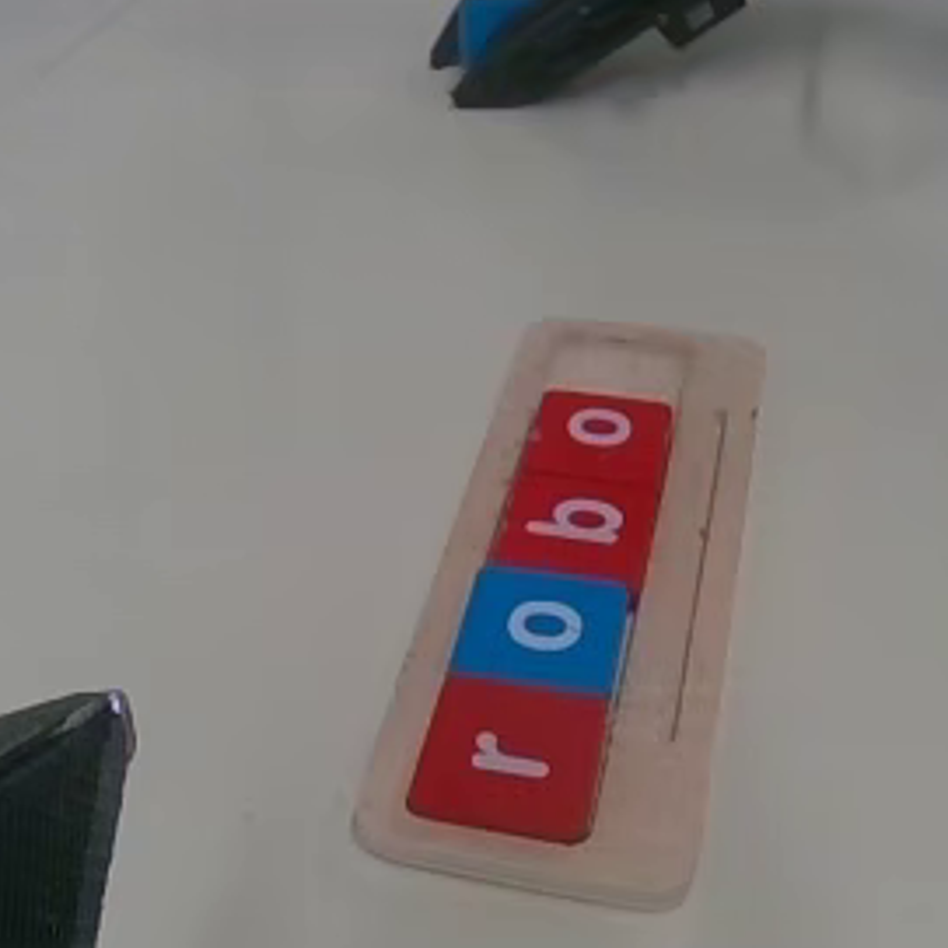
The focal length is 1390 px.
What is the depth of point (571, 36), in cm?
38.6
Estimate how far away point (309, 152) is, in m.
0.383
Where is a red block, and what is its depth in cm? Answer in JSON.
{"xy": [512, 757], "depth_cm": 21.8}
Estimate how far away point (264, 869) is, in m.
0.212
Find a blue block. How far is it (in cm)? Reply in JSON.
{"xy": [536, 627], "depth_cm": 23.7}
